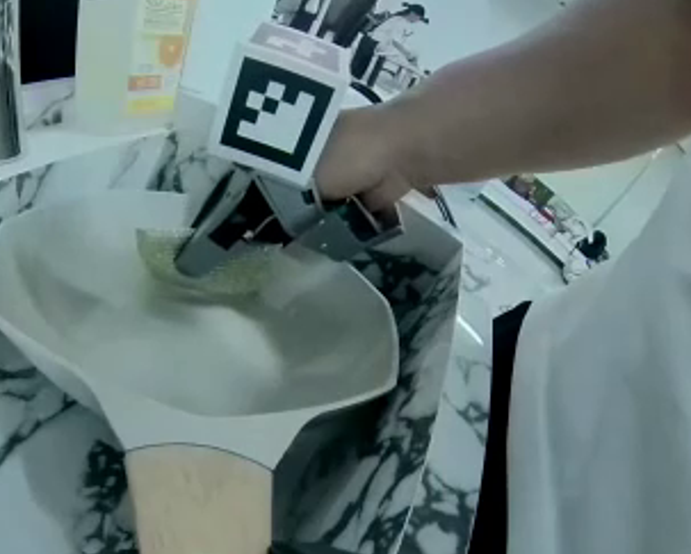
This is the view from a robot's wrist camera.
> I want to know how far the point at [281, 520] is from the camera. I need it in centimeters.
Depth: 20.7 cm.
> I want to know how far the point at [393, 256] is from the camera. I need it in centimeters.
Depth: 37.3 cm.
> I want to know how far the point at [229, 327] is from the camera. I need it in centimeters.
Depth: 33.7 cm.
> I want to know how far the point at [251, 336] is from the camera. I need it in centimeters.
Depth: 34.2 cm.
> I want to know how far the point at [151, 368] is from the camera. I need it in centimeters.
Depth: 25.4 cm.
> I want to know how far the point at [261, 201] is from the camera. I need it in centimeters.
Depth: 24.7 cm.
